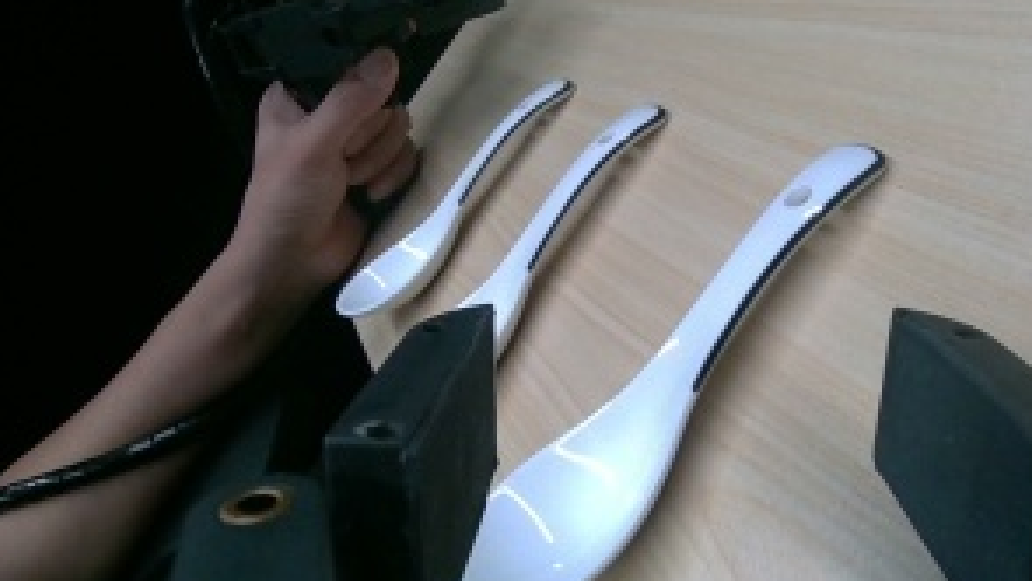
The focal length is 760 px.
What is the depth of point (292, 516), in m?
0.064
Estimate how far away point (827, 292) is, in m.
0.167
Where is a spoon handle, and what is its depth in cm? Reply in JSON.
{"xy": [844, 173], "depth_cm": 17.1}
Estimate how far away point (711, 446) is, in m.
0.168
